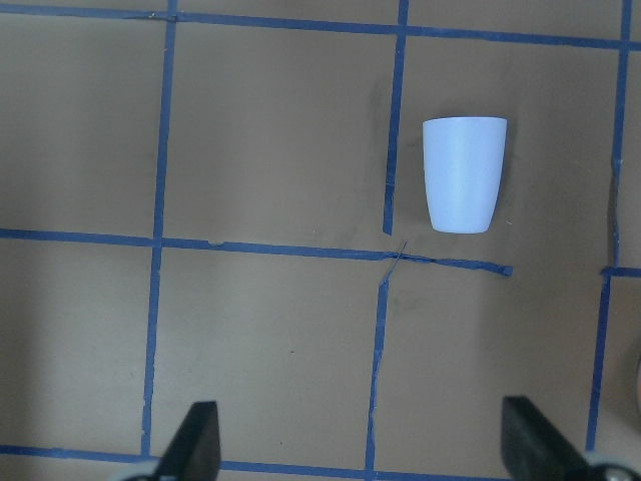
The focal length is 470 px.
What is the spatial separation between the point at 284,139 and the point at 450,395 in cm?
32.8

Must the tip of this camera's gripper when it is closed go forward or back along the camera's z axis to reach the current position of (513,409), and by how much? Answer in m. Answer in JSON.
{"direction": "back", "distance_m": 0.024}

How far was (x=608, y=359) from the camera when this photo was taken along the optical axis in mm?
502

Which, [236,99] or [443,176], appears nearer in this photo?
[443,176]

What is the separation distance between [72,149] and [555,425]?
599mm

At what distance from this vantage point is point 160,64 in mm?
489

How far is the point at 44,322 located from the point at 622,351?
0.63m

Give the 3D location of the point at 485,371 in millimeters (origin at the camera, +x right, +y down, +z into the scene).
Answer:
(177, 140, 503)

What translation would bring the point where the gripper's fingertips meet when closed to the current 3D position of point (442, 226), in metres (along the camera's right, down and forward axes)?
(0.104, -0.072, 0.290)

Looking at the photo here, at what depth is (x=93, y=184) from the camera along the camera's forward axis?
0.50 m

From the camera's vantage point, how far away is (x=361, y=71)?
48.8 cm

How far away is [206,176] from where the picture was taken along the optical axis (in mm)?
495

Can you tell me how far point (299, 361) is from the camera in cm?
50.4

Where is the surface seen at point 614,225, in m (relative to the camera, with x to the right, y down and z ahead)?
(0.312, -0.017, 0.494)

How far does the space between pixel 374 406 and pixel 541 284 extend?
223mm

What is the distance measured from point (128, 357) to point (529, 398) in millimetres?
437

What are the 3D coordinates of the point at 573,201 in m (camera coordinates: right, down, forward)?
(0.268, -0.043, 0.494)

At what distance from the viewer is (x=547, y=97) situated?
48.9cm

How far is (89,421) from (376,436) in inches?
12.37

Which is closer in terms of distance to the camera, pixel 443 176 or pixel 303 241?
pixel 443 176

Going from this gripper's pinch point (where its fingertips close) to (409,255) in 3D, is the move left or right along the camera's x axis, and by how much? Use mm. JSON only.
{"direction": "right", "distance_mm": 81}

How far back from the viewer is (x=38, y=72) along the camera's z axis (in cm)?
49.0

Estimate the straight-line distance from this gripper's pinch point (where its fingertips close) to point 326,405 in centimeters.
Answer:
36.6

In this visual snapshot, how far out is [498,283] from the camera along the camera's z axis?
499 mm
